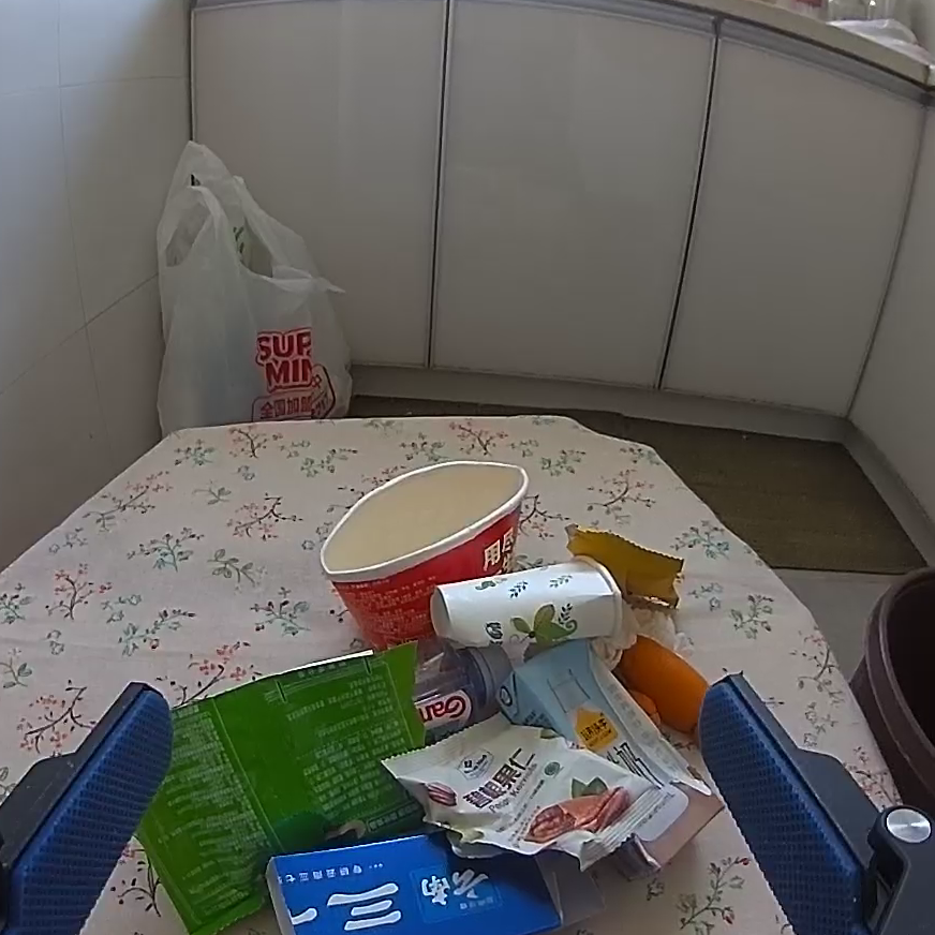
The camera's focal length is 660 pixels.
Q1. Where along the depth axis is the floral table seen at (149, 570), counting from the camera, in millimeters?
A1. 440 millimeters.

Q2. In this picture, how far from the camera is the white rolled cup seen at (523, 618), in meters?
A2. The camera is 0.306 meters from the white rolled cup seen at (523, 618).

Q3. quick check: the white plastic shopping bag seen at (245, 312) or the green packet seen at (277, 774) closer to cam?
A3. I'd say the green packet.

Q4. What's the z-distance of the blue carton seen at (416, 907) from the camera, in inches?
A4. About 8.9 inches.

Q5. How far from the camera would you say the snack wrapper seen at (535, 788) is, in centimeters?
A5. 26.8 centimeters, roughly.

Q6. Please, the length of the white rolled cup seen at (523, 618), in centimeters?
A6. I make the white rolled cup seen at (523, 618) about 9.2 centimeters.

